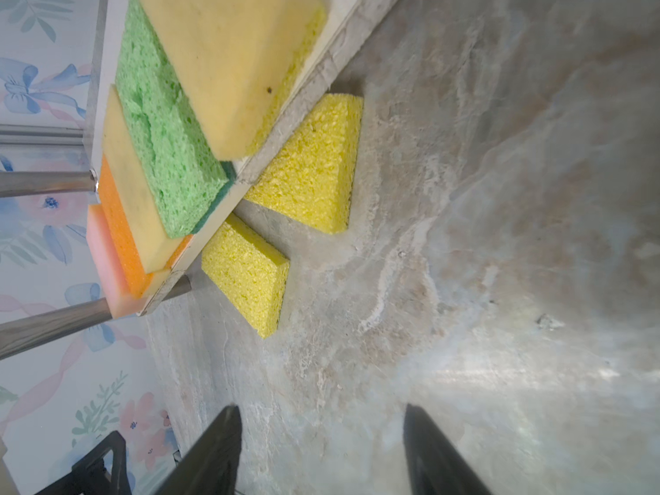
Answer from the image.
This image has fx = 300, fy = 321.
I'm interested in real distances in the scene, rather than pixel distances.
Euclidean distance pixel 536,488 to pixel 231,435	16.3 centimeters.
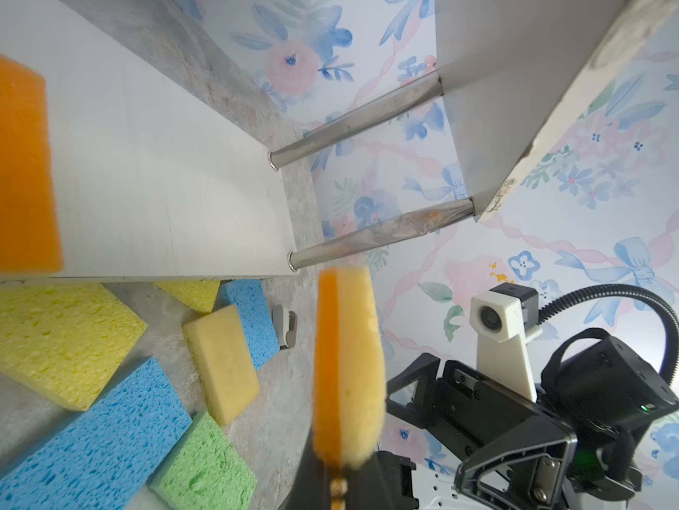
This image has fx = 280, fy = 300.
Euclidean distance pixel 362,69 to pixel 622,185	61.6 centimeters.
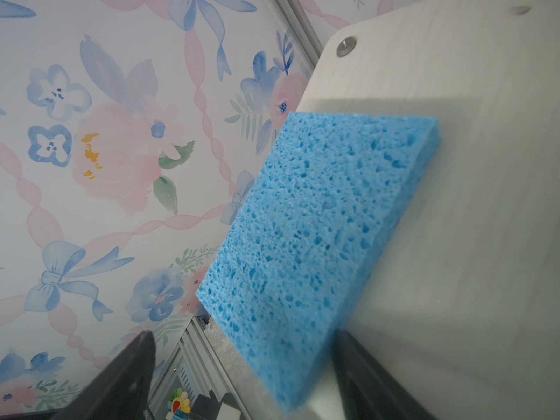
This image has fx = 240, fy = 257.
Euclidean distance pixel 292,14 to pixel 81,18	40.2 centimeters.
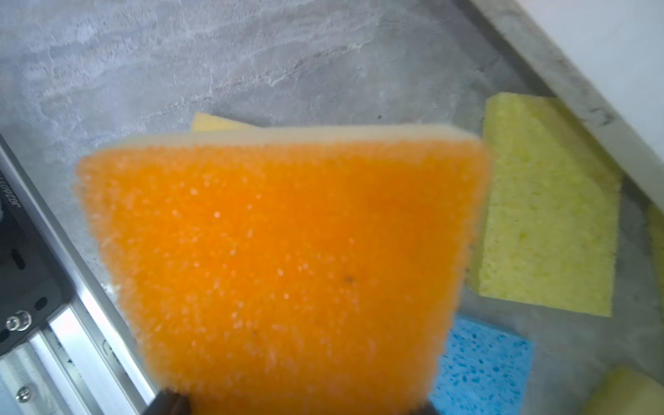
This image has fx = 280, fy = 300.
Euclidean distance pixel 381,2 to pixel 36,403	36.7 centimeters.
